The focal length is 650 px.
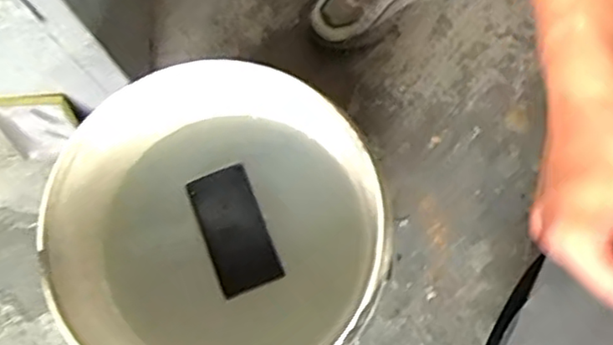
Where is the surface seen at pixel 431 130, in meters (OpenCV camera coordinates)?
(0.178, -0.060, 0.917)

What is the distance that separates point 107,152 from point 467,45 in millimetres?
549

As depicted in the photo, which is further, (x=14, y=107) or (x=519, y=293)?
(x=14, y=107)

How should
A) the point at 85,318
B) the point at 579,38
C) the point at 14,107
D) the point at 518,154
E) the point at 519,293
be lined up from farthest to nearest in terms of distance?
1. the point at 518,154
2. the point at 14,107
3. the point at 519,293
4. the point at 85,318
5. the point at 579,38

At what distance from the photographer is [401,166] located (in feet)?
2.971

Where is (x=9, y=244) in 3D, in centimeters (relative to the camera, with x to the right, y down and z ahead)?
(-40.4, 9.7, 90.4)

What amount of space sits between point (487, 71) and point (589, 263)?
2.128 ft

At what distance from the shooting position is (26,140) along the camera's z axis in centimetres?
85.9

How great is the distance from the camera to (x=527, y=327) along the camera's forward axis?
0.651m

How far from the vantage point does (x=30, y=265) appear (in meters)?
0.896

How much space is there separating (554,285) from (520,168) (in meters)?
0.277

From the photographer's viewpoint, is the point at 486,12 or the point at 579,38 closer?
the point at 579,38

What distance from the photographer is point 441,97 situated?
0.927m

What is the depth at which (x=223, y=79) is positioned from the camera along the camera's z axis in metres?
0.621

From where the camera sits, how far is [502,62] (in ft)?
3.049

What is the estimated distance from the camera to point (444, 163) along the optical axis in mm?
905

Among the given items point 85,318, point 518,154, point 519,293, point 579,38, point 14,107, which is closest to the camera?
point 579,38

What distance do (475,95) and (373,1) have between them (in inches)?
7.75

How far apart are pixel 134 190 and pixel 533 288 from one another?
46.3cm

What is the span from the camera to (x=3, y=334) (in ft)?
2.906

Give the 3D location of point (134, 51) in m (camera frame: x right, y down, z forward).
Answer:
(-0.222, -0.156, 0.847)

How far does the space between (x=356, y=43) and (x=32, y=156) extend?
473 mm
